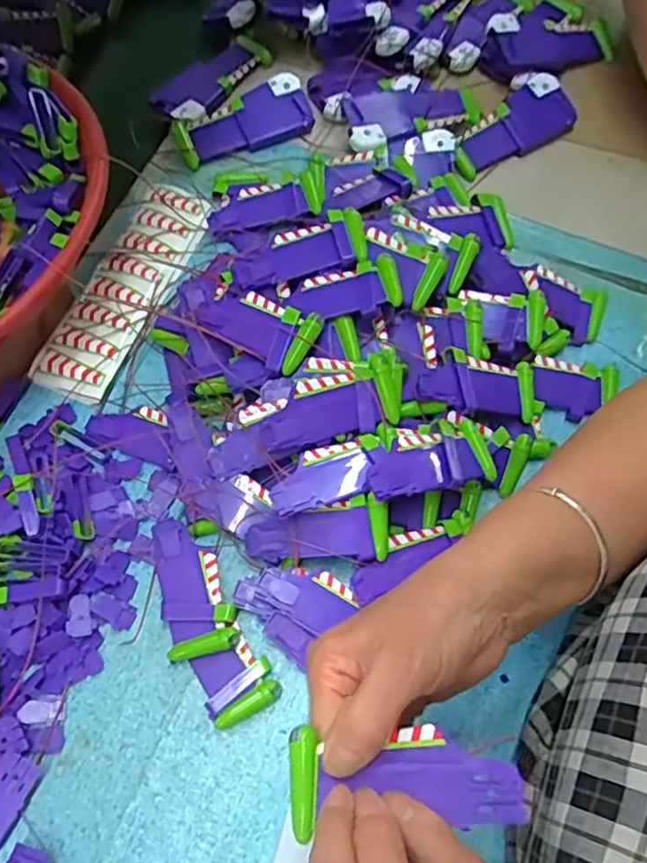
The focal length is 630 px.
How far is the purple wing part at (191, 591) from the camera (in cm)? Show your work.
Edge pixels: (170, 519), (195, 660)
Actual span ~ 9.0 cm
Apparent span = sqrt((195 - 170)**2 + (660 - 519)**2) = 143 px
Depth = focal length * actual span / apparent span = 630 * 9.0 / 143 = 39.7 cm
